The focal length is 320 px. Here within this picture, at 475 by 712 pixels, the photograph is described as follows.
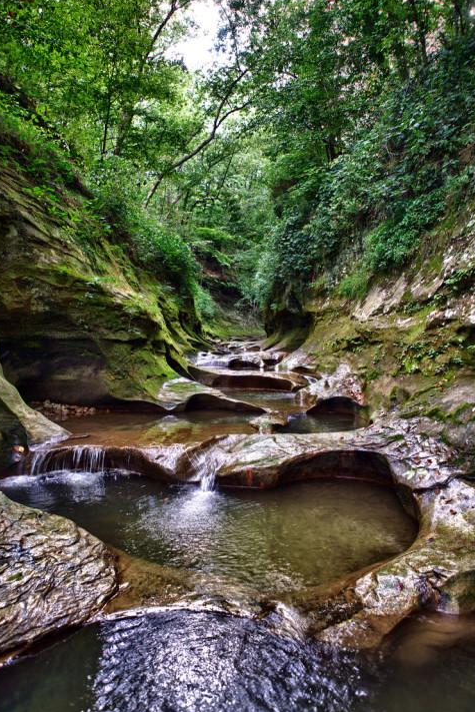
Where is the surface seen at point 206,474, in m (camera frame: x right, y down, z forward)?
(-0.46, 1.74, 4.65)

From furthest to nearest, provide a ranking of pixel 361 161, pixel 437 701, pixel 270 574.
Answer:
pixel 361 161
pixel 270 574
pixel 437 701

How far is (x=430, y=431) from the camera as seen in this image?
4197 millimetres

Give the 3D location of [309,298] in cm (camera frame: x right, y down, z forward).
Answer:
(304, -246, 1335)

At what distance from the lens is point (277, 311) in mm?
16382

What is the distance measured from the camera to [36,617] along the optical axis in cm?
216

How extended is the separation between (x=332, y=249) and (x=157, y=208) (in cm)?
1463

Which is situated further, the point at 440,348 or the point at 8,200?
the point at 8,200

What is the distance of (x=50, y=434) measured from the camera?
17.4 feet

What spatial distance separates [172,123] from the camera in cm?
1309

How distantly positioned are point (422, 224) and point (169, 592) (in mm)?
8154

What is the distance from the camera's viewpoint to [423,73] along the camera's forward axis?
295 inches

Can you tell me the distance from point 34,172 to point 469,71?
9.26 m

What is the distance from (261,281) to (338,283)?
18.6 ft

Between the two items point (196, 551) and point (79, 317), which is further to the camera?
point (79, 317)

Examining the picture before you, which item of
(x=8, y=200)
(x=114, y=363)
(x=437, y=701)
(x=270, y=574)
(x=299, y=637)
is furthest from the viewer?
(x=114, y=363)

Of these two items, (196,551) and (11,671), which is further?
(196,551)

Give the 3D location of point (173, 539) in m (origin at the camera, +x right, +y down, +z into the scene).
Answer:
(-0.67, 1.93, 3.33)

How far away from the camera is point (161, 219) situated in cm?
1999

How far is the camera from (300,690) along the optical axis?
5.91 ft

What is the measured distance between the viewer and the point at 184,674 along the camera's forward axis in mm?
1889

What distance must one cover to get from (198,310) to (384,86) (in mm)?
14455

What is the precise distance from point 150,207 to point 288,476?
21.0m
